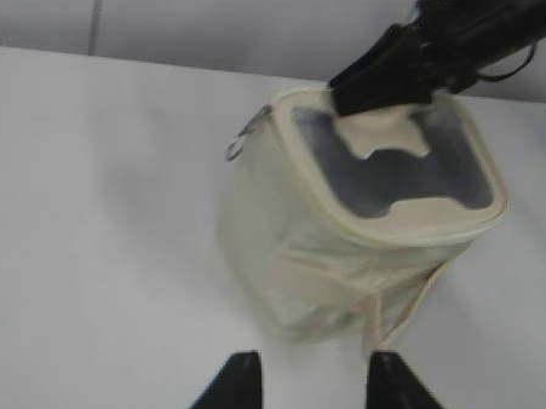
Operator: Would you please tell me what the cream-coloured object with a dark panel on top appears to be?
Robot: It appears to be a cream-coloured bag.
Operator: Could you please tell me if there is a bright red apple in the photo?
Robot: No, there is no bright red apple in the photo.
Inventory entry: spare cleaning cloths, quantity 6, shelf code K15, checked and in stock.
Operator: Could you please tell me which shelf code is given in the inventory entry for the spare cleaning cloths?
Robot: The shelf code given for the spare cleaning cloths is K15.
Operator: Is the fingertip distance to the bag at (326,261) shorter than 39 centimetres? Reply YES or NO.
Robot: YES
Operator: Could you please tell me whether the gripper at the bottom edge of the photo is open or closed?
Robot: It is open.
